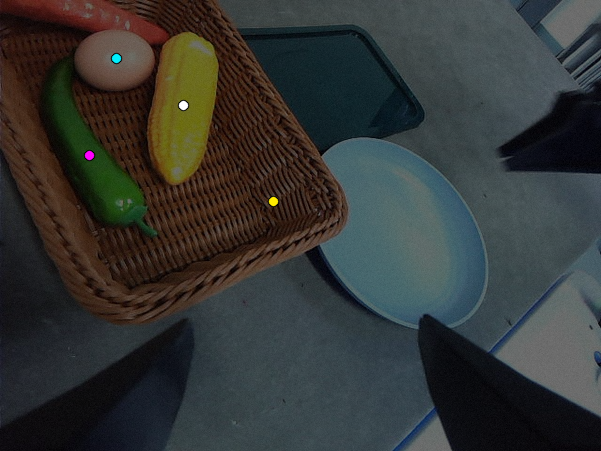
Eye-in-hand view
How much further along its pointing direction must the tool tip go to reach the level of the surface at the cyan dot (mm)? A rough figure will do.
Roughly 234 mm
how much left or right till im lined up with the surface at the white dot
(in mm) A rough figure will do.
91 mm left
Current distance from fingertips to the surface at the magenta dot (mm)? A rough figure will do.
Roughly 220 mm
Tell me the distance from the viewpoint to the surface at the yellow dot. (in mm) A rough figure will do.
Roughly 352 mm
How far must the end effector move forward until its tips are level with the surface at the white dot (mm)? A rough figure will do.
Roughly 215 mm
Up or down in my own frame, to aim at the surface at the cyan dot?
Up
